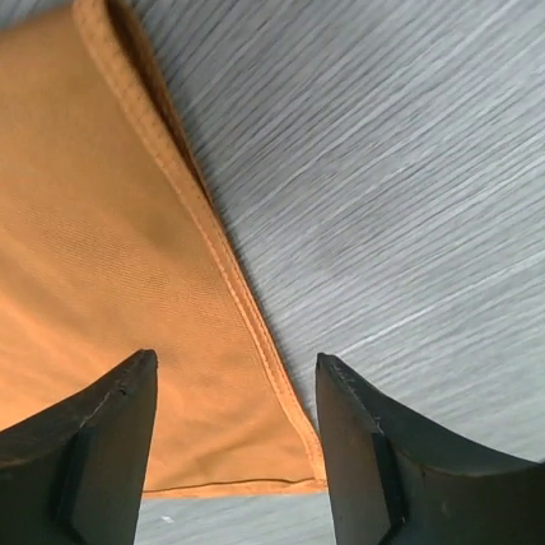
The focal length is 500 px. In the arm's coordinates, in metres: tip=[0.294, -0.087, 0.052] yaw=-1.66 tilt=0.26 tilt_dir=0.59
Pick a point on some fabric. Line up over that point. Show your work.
Fabric: pixel (28, 229)
Spot straight below the gripper: (256, 280)
Gap right in the image: about -0.086 m
Gap up in the image: about 0.014 m
Image right, in the arm's axes = (cos(yaw), sin(yaw)) = (cos(-1.66), sin(-1.66)) = (-0.089, -0.996)
Image up, in the arm's axes = (-sin(yaw), cos(yaw)) = (0.996, -0.089)
Move = gap right * image right + gap up * image up = -0.086 * (-0.089, -0.996) + 0.014 * (0.996, -0.089) = (0.022, 0.084) m
Target = tip + move = (0.294, -0.087) + (0.022, 0.084) = (0.316, -0.003) m
Length of the move = sqrt(0.022^2 + 0.084^2) = 0.087 m
Lined up before the move (within 0.02 m)? 0.087 >= 0.02, so no
